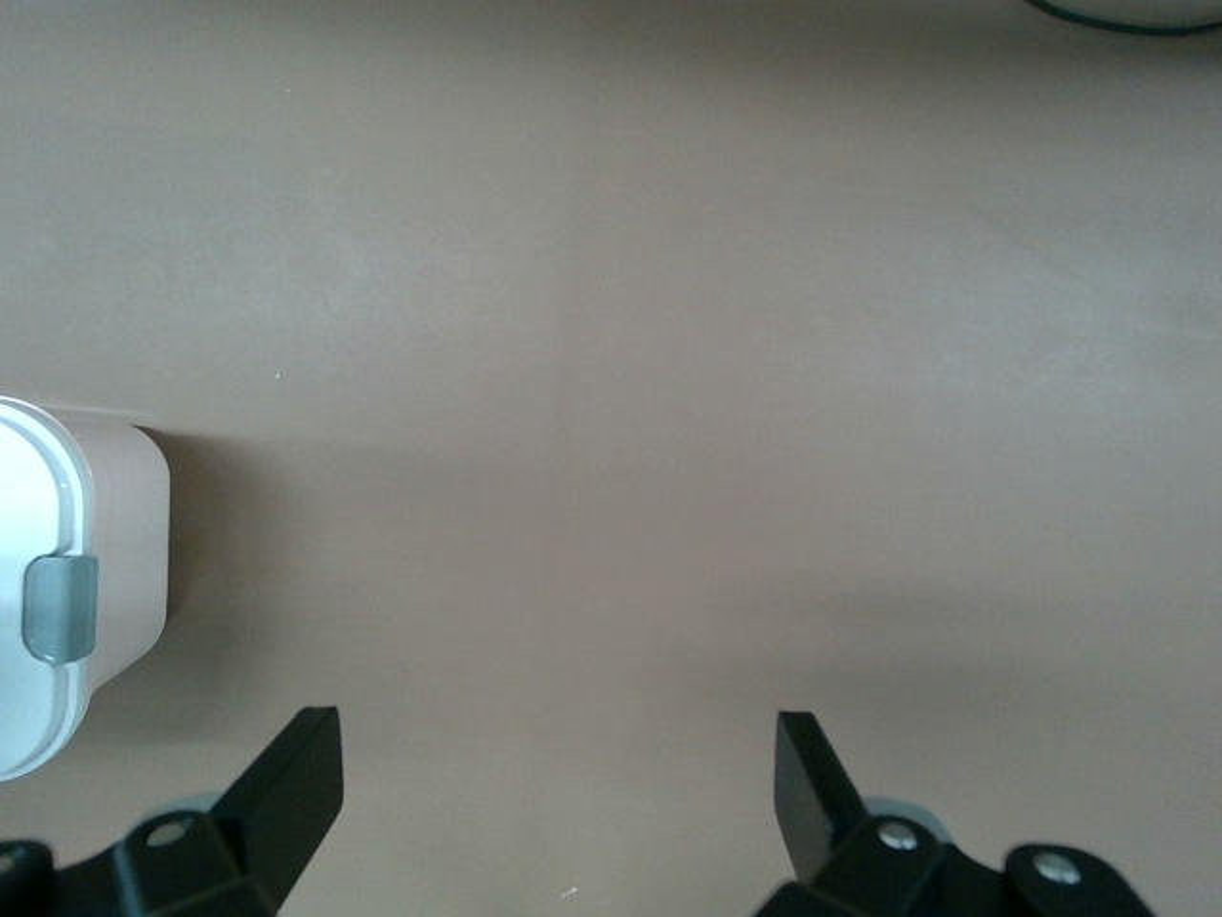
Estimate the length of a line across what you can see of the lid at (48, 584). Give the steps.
True span ≈ 21.8 cm
Edge pixels: (48, 415), (48, 757)
Span in the image = 757 - 415 = 342 px
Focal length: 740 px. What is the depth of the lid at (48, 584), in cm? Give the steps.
Distance = focal length * true span / span in the image = 740 * 21.8 / 342 = 47.2 cm
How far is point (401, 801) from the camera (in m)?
0.617
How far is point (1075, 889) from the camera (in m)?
0.093
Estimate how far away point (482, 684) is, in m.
0.610
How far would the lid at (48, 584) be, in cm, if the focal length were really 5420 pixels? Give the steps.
Distance = focal length * true span / span in the image = 5420 * 21.8 / 342 = 345.5 cm
